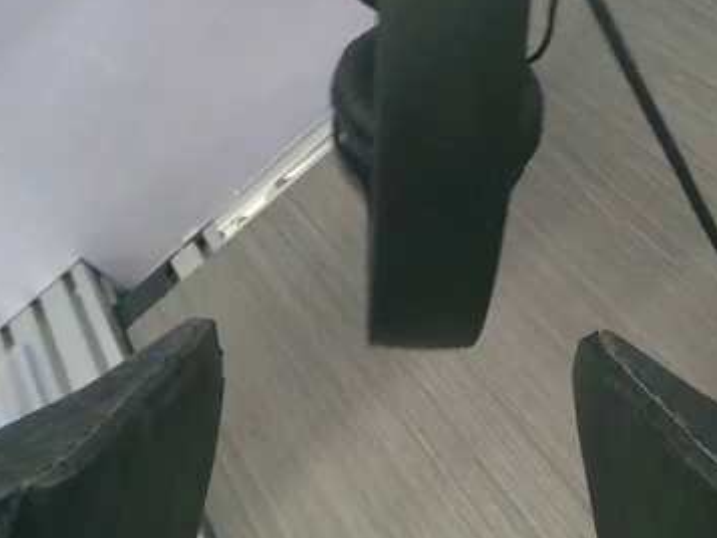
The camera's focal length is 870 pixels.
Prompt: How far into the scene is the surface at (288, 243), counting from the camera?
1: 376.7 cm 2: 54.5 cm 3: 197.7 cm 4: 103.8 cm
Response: 2

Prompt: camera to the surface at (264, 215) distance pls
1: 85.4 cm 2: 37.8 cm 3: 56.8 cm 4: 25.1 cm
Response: 3

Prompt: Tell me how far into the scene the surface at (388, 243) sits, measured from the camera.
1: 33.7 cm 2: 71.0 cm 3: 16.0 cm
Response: 3

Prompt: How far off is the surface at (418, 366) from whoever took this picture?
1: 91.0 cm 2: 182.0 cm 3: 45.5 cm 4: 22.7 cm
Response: 3

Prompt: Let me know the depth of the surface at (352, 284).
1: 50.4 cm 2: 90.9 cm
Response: 1

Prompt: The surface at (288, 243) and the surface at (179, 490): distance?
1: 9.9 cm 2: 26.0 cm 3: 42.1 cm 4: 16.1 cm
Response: 3

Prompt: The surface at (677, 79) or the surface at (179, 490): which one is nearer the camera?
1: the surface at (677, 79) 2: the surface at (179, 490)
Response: 2

